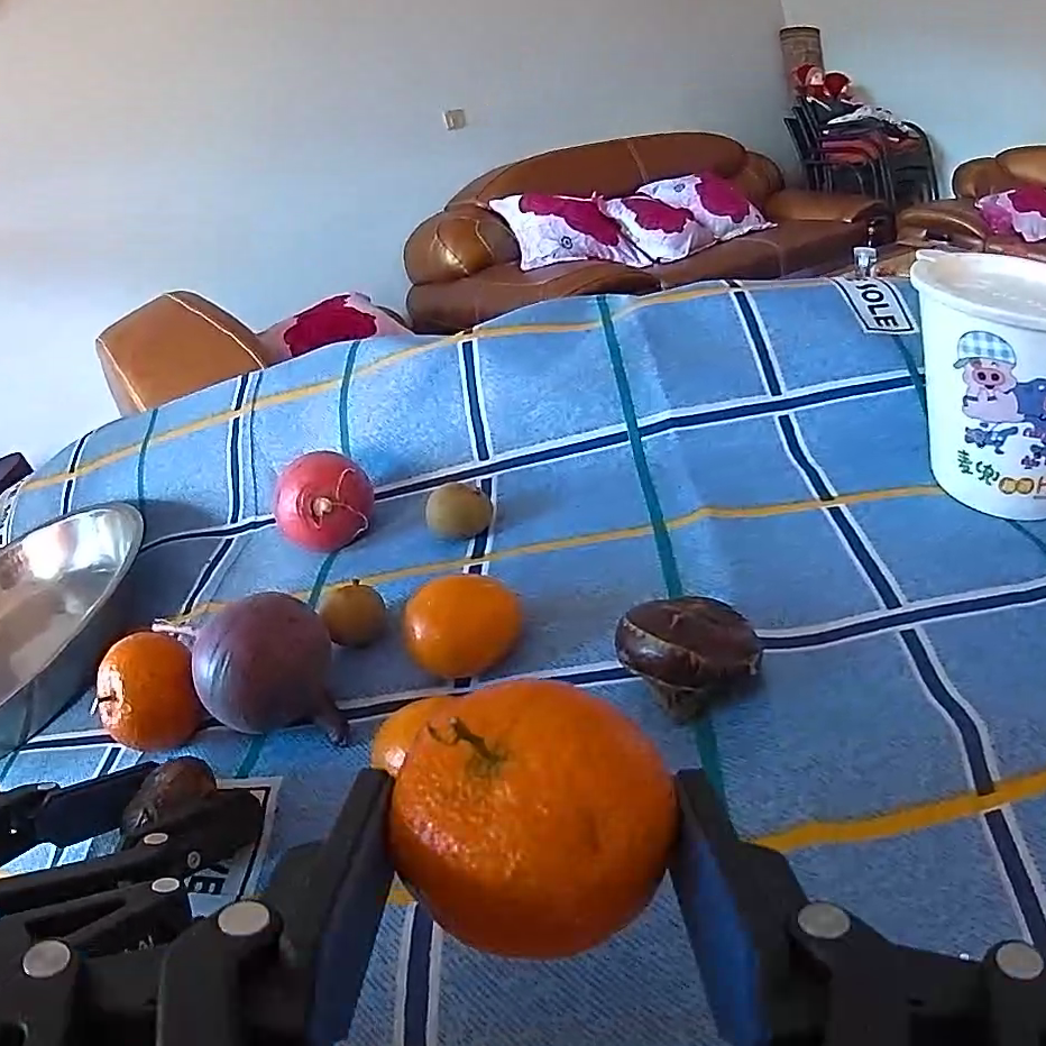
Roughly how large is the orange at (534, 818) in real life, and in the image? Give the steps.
Real size: about 4.5 cm
Opposite edges: (389, 850), (675, 789)
Apparent size = sqrt((675 - 389)^2 + (850 - 789)^2) = 292 px
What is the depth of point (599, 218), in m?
2.177
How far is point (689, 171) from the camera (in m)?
2.626
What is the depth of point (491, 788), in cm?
9.8
